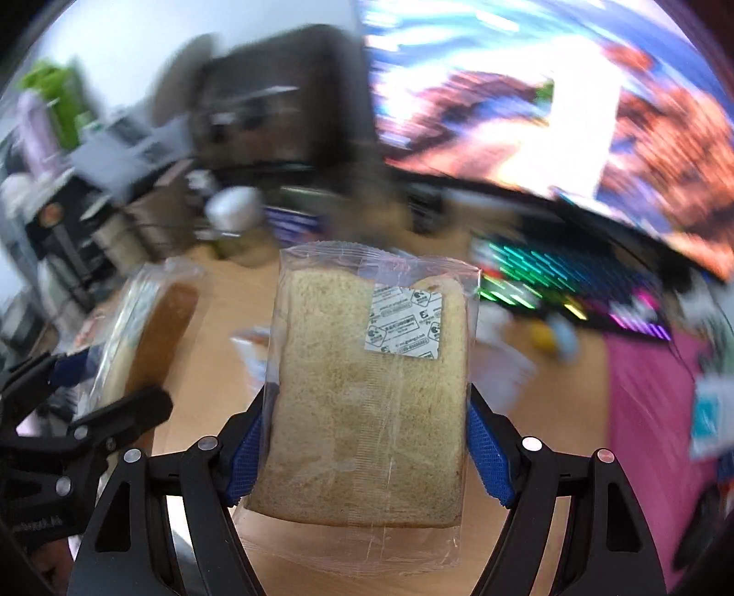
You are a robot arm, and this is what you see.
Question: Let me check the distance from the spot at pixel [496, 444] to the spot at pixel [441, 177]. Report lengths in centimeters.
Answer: About 28.9 centimeters, straight-line.

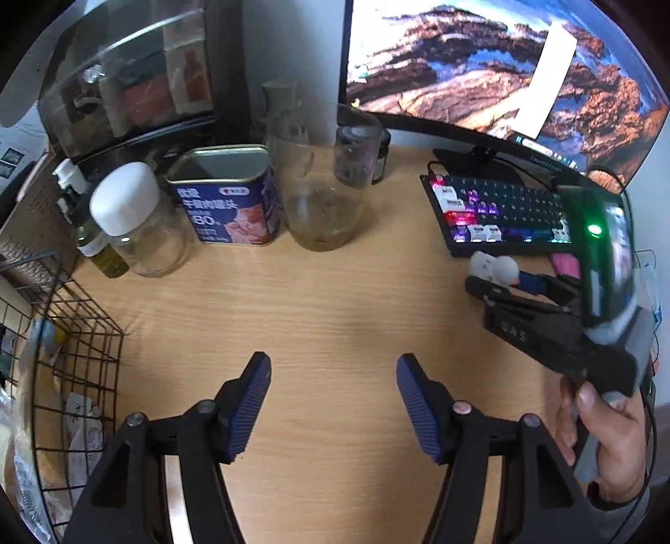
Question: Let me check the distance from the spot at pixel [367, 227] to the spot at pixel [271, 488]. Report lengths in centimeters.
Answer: About 26.3 centimeters, straight-line.

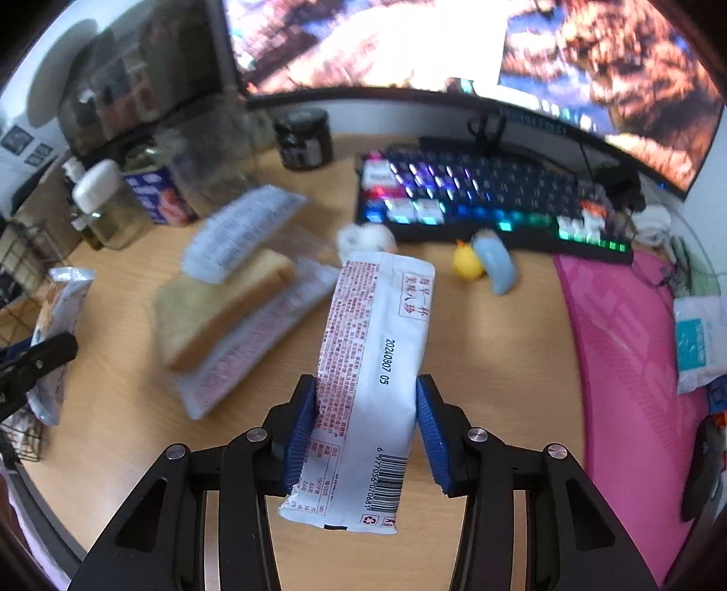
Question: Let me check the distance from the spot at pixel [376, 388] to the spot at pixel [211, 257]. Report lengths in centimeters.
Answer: About 13.6 centimeters, straight-line.

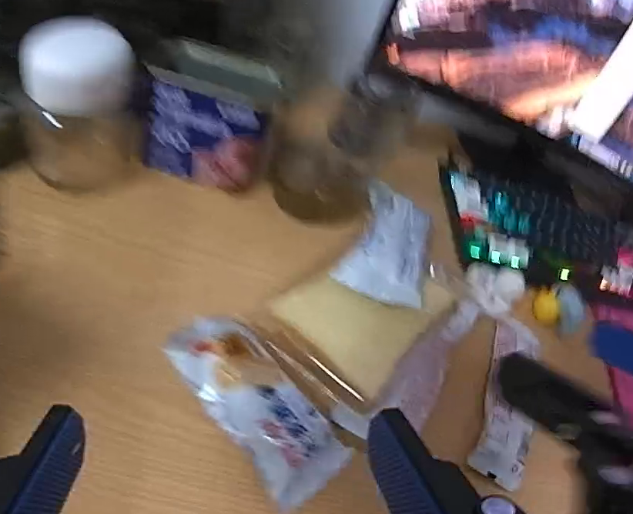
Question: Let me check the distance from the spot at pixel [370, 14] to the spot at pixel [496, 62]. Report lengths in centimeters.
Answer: About 17.4 centimeters, straight-line.

